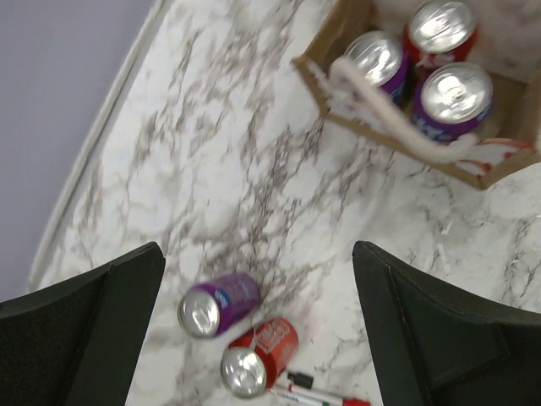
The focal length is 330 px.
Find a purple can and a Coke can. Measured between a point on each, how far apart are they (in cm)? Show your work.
Purple can: pixel (215, 304), depth: about 36.0 cm
Coke can: pixel (254, 359), depth: about 34.0 cm
Difference in the image plane: about 6.8 cm
Depth difference = 36.0 - 34.0 = 2.0 cm
Straight-line distance = sqrt(difference in the image plane^2 + depth difference^2) = sqrt(6.8^2 + 2.0^2) = 7.1 cm
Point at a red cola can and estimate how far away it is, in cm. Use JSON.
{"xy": [440, 34], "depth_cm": 29.5}
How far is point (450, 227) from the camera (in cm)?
38.9
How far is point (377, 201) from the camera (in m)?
0.417
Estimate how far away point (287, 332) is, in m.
0.412
